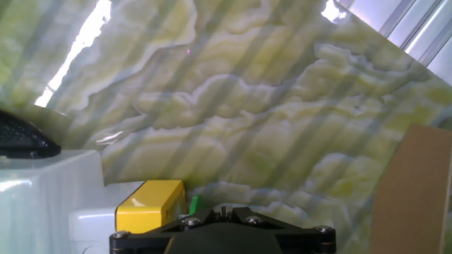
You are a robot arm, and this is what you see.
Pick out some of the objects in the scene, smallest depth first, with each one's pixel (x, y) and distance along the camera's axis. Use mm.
1. yellow box: [155, 204]; 222 mm
2. brown cardboard box: [411, 201]; 226 mm
3. green plastic object: [197, 203]; 250 mm
4. black plastic part: [20, 138]; 257 mm

